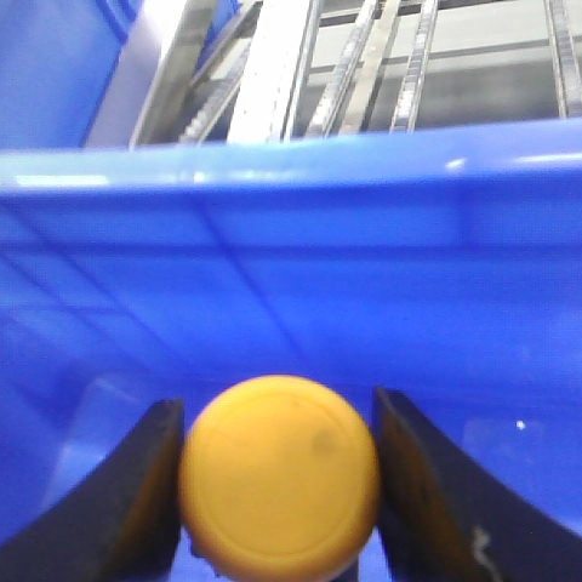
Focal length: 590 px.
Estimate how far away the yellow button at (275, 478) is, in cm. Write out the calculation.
Actual size ≈ 3.4 cm
Endpoints: (180, 478), (378, 478)
Apparent size = 378 - 180 = 198 px
Depth = focal length * actual size / apparent size = 590 * 3.4 / 198 = 10.1 cm
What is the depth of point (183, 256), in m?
0.179
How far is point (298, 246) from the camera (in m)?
0.162
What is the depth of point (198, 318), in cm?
22.1
